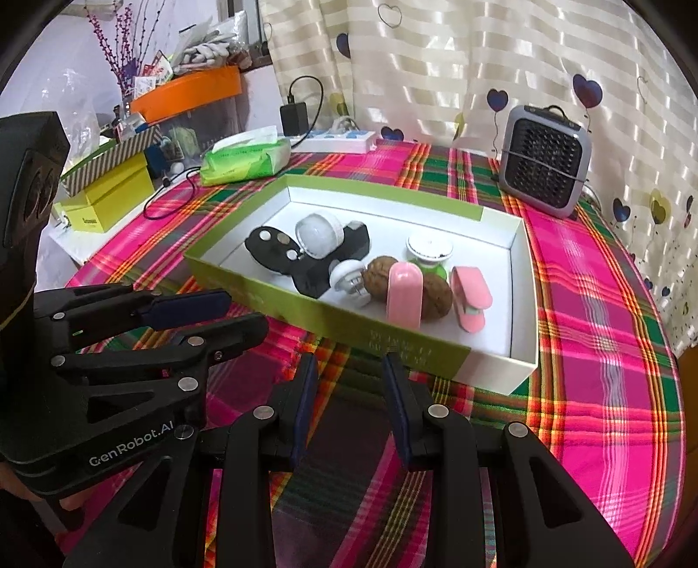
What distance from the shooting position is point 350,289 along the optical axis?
175mm

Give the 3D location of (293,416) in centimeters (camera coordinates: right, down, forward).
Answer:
(-1.7, 3.8, 7.7)

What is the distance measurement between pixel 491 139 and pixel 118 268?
62.1 cm

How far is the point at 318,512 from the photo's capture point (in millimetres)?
94

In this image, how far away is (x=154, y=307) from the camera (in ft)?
0.38

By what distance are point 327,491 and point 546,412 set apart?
12.9 cm

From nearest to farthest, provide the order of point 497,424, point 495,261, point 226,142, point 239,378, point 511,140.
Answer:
point 497,424, point 239,378, point 495,261, point 511,140, point 226,142

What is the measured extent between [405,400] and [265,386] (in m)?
0.09

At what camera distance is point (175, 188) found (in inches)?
15.35

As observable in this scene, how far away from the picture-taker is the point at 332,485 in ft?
0.34

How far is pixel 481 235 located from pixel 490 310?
8.3 cm

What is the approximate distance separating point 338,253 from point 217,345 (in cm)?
10.5

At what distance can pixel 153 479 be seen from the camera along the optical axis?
0.141ft

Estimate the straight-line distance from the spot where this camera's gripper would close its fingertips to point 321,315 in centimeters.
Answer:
3.2

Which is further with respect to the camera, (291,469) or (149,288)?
(149,288)

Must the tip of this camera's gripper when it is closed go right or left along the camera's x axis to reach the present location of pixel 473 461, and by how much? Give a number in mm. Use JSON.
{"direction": "right", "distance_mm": 31}

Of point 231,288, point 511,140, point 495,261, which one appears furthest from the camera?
point 511,140

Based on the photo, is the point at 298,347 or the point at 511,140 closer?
the point at 298,347

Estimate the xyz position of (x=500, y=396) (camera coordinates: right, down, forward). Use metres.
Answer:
(0.086, 0.058, 0.127)

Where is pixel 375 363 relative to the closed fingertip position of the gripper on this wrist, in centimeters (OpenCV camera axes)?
(1.4, 0.3, 2.0)

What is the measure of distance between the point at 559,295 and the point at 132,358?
275 millimetres

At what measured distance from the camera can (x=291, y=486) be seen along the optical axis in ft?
0.34

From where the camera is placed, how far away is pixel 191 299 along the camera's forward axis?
133 millimetres

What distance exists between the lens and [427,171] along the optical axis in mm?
345

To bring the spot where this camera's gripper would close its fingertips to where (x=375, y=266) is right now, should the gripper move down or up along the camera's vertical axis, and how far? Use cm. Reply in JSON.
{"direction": "up", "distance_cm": 5.3}

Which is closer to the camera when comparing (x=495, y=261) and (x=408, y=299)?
(x=408, y=299)

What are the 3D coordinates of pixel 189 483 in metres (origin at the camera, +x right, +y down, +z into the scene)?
(-0.040, 0.048, 0.047)
